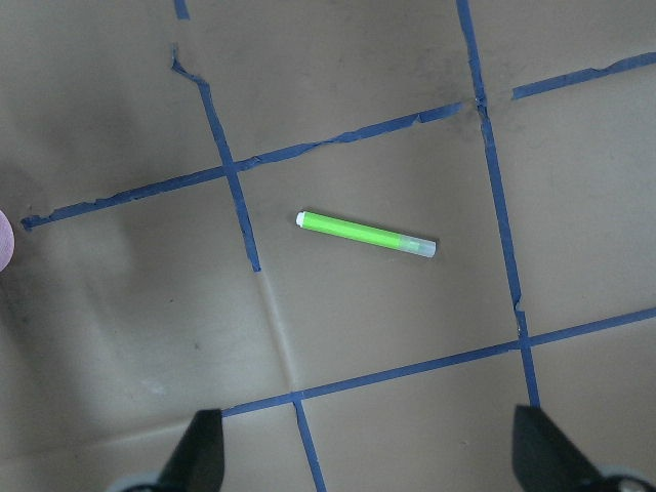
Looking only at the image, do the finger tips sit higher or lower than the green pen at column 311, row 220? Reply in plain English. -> The finger tips are lower in the image.
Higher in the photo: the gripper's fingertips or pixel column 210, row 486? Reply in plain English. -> In the photo, the gripper's fingertips appear higher than pixel column 210, row 486.
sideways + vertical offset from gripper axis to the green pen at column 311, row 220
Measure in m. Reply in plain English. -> Needs 0.03 m to the left and 0.06 m up to point at the green pen at column 311, row 220.
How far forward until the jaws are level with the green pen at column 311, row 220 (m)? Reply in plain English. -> 0.29 m forward.
